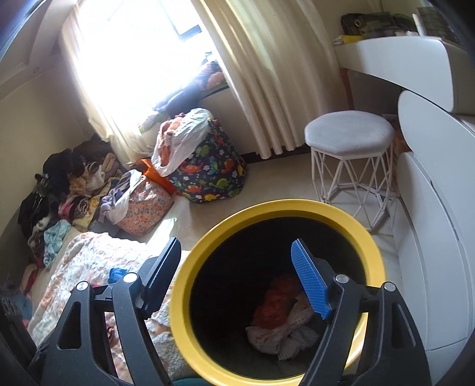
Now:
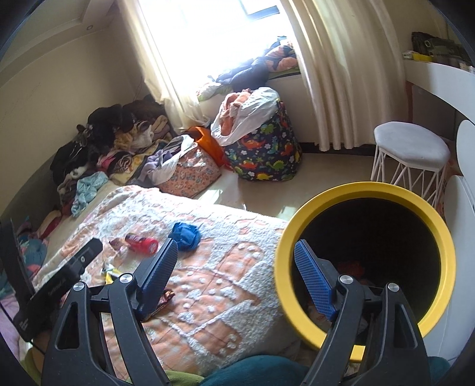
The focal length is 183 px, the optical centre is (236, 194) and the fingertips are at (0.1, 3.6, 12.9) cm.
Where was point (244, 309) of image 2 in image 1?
[163, 340]
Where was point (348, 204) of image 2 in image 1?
[255, 227]
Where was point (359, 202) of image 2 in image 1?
[268, 223]
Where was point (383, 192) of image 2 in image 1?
[290, 210]
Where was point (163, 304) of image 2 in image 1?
[110, 339]
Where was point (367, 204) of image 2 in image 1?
[279, 223]
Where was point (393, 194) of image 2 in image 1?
[301, 210]
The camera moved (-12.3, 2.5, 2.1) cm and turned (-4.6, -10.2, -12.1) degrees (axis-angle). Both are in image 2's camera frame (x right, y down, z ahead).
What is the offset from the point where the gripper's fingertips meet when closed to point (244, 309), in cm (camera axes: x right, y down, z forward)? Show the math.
Match in image 1: (163, 340)
Lens distortion: too large to triangulate
Estimated depth: about 20.4 cm
Right of the camera: about 1.0 cm
Down from the camera: about 14.9 cm
Offset = (right, down, depth) - fingertips = (1.0, 14.9, 20.4) - (0.1, 3.6, 12.9) = (0.9, 11.3, 7.5) cm
Would the fingertips close on that exact spot? no
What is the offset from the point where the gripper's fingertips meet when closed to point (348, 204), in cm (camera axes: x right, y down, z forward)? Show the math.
Match in image 1: (255, 227)
Lens distortion: too large to triangulate
Estimated depth: about 25.8 cm
Right of the camera: about 18.3 cm
Down from the camera: about 1.5 cm
Offset = (right, down, depth) - fingertips = (18.3, 1.5, 25.8) - (0.1, 3.6, 12.9) = (18.2, -2.1, 12.9) cm
Would the fingertips close on that exact spot? no
